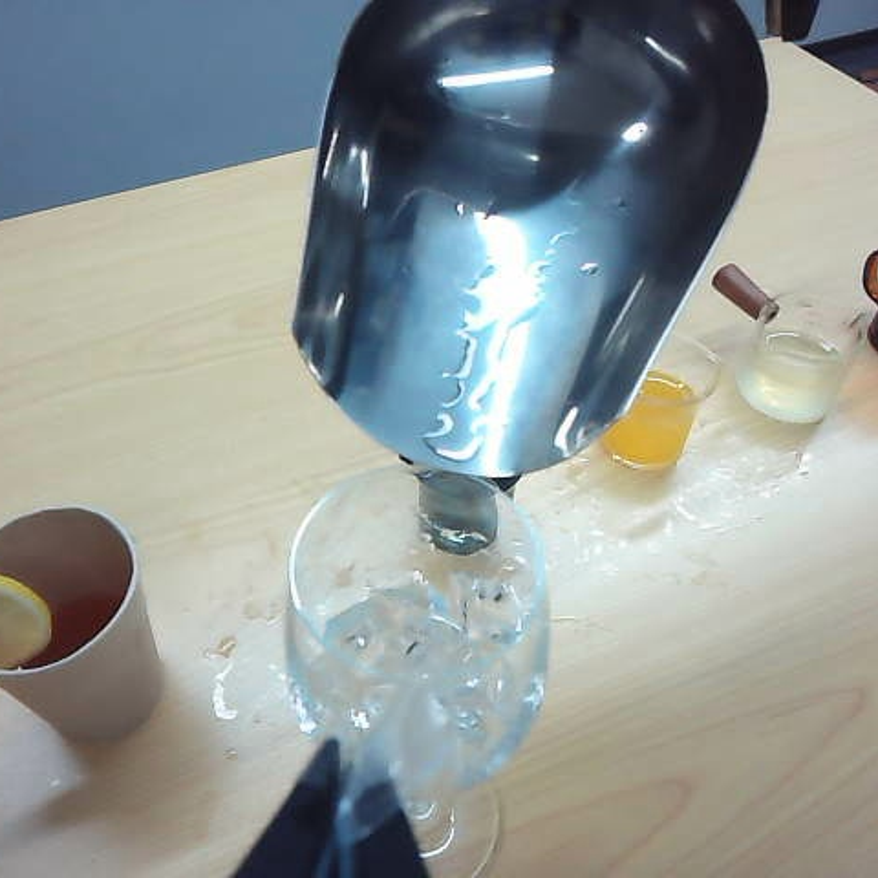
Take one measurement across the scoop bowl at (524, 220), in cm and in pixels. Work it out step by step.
Real size ≈ 10.6 cm
Edges: (313, 196), (709, 254)
Size in the image = √((709 − 313)² + (254 − 196)²) = 400 px
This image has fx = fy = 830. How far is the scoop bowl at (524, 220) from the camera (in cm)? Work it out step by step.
Depth = focal length × real size ÷ size in the image = 830 × 10.6 ÷ 400 = 22.0 cm
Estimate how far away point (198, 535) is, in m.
0.46
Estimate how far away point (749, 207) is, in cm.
66.5
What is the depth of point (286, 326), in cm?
57.0
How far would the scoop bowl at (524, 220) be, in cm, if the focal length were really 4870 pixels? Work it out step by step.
Depth = focal length × real size ÷ size in the image = 4870 × 10.6 ÷ 400 = 129.1 cm
